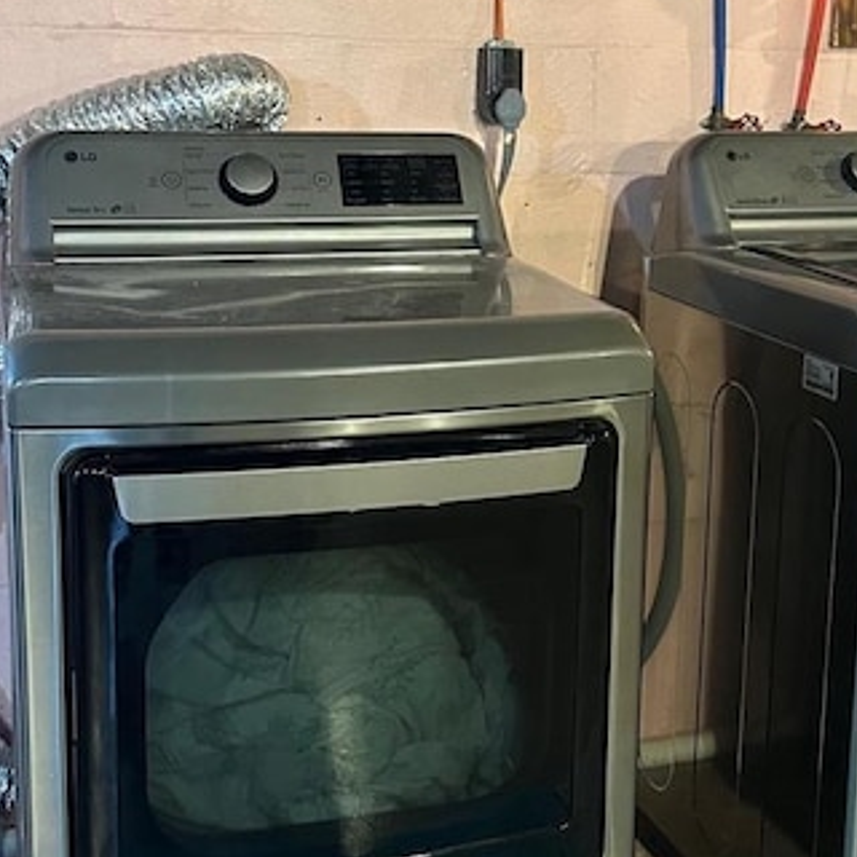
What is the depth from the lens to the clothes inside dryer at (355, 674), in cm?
151.3
